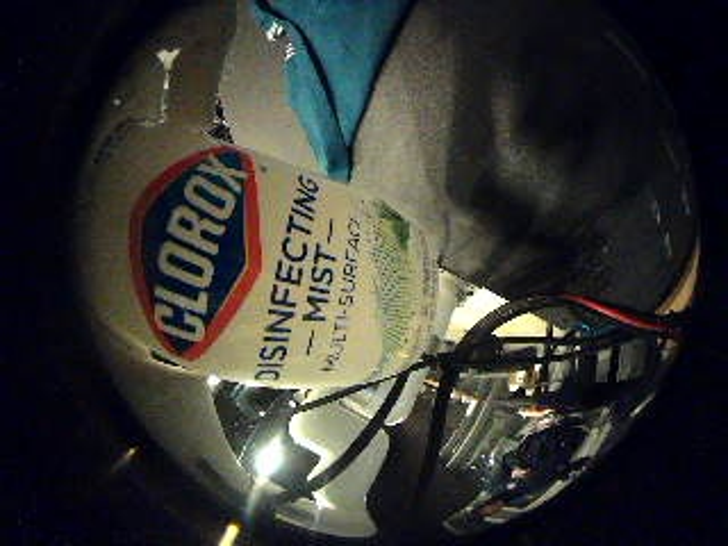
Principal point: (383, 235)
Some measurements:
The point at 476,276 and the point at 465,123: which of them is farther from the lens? the point at 476,276
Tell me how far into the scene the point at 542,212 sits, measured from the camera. ~11.5 cm
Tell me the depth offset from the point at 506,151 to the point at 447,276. ~24.9 cm
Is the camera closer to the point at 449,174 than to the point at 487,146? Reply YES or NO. NO
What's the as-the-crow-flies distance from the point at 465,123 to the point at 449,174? ~4.8 cm
